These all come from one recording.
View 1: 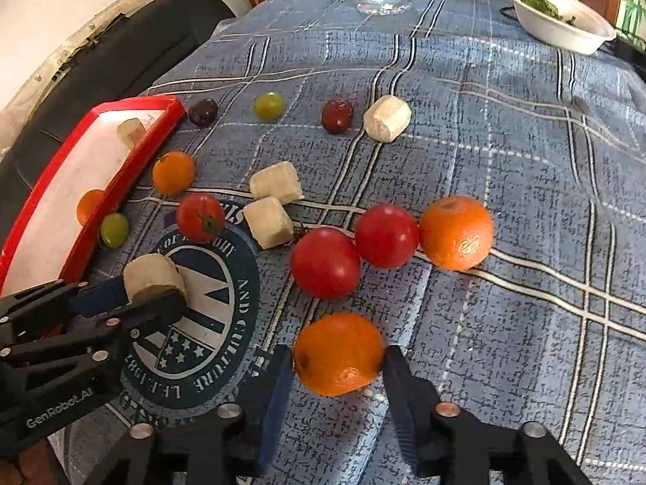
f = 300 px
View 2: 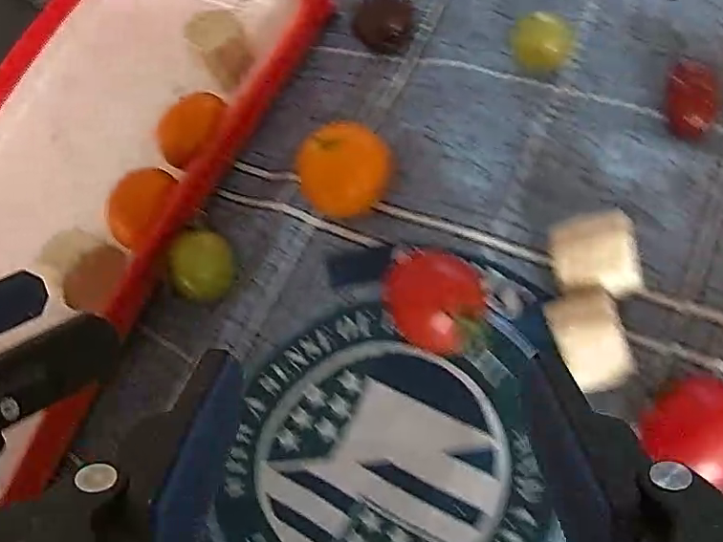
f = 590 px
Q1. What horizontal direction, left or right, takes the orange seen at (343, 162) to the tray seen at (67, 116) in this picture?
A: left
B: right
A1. A: left

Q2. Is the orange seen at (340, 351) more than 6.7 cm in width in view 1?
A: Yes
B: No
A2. B: No

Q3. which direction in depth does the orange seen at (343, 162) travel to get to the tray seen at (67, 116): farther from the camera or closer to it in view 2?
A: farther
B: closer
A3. A: farther

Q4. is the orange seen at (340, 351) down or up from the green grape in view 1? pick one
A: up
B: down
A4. B: down

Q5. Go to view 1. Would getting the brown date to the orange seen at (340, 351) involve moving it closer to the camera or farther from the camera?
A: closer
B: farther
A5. A: closer

